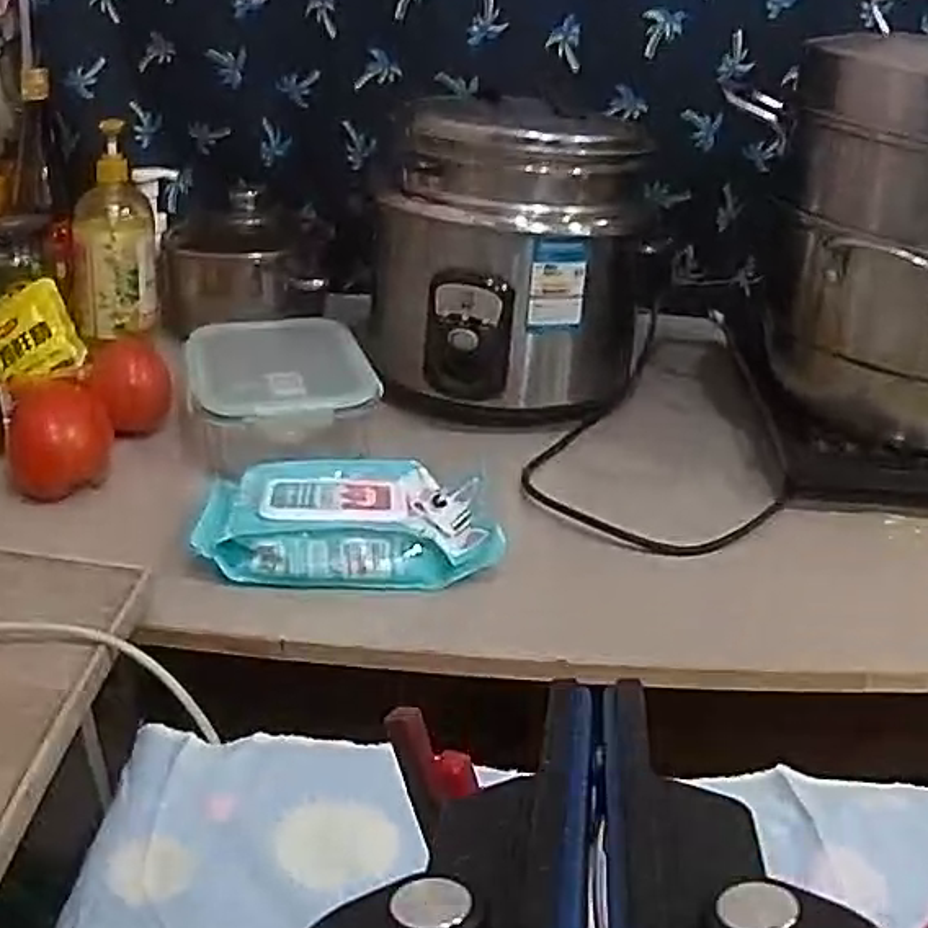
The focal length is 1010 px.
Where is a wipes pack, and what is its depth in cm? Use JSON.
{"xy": [299, 523], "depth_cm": 60.8}
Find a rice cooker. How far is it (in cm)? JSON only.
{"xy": [508, 206], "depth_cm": 78.0}
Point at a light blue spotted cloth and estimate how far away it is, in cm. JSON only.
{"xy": [218, 855], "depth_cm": 42.2}
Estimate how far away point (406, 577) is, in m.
0.624
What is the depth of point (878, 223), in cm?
73.3
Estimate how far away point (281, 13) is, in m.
0.966
